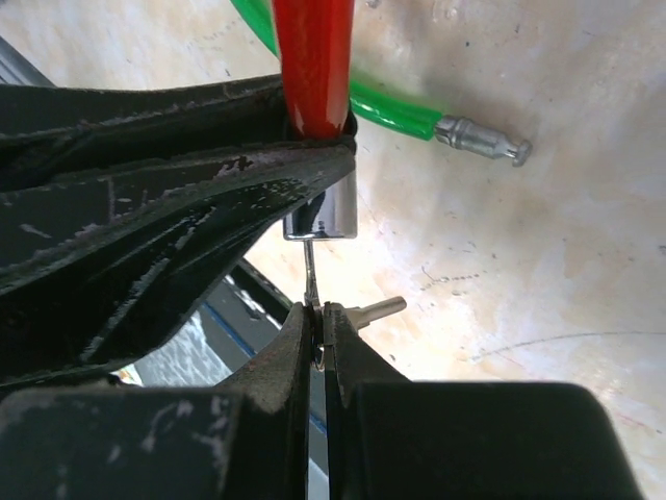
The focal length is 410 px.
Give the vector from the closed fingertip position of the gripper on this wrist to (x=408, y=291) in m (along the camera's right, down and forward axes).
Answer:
(0.041, -0.001, 0.055)

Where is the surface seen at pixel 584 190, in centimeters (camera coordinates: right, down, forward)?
(8.2, -2.1, 13.2)

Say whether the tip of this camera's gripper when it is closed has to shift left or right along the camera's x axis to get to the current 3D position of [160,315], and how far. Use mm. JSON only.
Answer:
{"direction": "left", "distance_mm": 43}

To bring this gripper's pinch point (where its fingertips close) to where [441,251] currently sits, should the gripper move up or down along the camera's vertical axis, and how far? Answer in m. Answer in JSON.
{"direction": "up", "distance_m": 0.021}

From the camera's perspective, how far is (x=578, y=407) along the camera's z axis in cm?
3.3

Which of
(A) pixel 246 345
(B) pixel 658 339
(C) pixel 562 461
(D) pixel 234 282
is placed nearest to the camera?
(C) pixel 562 461

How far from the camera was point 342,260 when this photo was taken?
0.228 metres

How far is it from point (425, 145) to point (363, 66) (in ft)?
0.138

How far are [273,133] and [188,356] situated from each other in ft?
1.414

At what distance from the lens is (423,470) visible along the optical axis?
3.0 centimetres

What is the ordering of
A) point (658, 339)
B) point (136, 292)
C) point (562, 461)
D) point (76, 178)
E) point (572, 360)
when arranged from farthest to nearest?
point (572, 360) → point (658, 339) → point (136, 292) → point (76, 178) → point (562, 461)

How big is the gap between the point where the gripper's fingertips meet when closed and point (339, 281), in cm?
8.9

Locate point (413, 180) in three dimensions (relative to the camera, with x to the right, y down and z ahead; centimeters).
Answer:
(3.5, -3.1, 17.5)

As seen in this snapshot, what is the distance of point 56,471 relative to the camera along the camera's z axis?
0.098 feet

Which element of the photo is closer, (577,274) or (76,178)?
(76,178)

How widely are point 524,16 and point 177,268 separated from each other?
0.127 metres

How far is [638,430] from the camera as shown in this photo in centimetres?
15.2

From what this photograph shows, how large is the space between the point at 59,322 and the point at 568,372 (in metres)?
0.174

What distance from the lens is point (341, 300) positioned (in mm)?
244

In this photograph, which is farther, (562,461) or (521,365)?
(521,365)

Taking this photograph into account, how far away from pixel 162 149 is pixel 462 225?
12.4 cm

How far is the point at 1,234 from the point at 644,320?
0.173 metres

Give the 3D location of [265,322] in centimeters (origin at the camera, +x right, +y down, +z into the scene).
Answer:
(-5.2, 5.4, 31.8)

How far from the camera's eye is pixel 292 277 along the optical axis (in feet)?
0.884

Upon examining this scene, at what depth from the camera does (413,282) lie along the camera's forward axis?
0.199 m

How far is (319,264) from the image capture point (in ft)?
0.799

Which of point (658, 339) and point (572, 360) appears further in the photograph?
point (572, 360)
